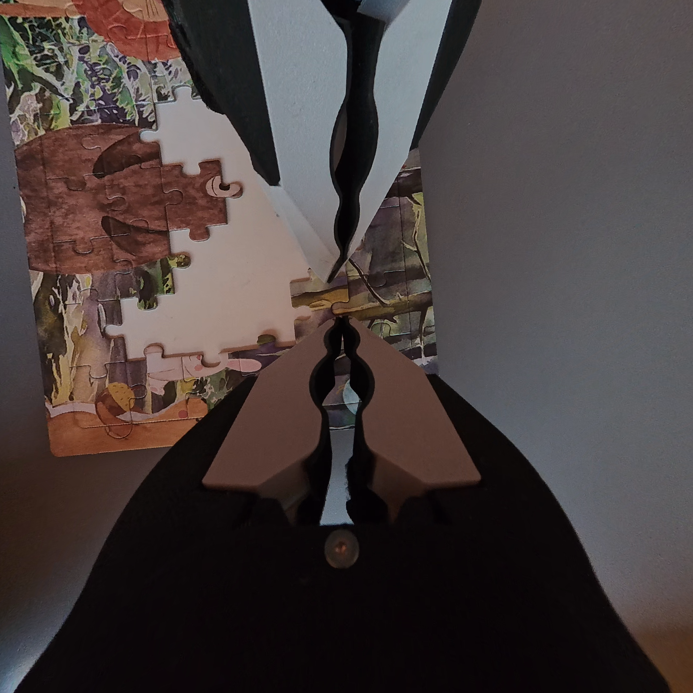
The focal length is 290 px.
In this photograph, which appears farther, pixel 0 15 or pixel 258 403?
pixel 0 15

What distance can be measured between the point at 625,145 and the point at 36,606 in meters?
0.408

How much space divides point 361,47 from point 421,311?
106mm

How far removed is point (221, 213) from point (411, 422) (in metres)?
0.148

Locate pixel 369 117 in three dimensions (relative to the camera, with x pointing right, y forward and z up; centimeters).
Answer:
(0.8, 9.6, 7.5)

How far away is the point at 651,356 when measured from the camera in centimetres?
15.6

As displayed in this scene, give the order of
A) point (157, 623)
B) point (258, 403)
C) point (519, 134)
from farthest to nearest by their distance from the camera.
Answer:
point (519, 134), point (258, 403), point (157, 623)

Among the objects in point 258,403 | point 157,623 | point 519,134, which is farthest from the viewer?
point 519,134

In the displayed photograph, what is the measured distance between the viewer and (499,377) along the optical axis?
0.158m

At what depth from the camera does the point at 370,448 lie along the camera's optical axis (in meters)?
0.072

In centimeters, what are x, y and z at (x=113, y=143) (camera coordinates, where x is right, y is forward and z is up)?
(-12.5, 15.6, 10.9)

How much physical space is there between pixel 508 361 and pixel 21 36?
313 millimetres

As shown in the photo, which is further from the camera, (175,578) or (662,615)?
(662,615)

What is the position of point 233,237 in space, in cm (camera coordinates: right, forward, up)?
(-6.1, 15.8, 5.9)

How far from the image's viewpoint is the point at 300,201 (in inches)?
3.87

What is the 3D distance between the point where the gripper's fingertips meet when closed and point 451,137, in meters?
0.113

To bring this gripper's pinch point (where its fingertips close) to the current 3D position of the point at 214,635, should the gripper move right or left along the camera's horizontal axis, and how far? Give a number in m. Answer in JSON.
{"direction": "left", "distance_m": 0.017}

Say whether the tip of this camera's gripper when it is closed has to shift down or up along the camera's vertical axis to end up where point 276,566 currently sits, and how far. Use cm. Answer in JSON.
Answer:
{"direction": "down", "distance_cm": 4.9}

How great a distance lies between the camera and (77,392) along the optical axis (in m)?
0.160

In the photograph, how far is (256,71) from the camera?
2.67 inches

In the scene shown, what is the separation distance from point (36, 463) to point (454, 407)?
223 mm

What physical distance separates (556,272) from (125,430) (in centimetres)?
25.0

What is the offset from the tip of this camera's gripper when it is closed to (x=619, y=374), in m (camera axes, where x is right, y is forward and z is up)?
(0.149, 0.004, -0.028)

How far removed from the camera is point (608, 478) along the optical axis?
0.158 meters

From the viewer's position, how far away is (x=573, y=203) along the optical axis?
155 mm

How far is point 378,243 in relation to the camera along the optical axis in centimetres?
15.6

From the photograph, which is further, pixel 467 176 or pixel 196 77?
pixel 467 176
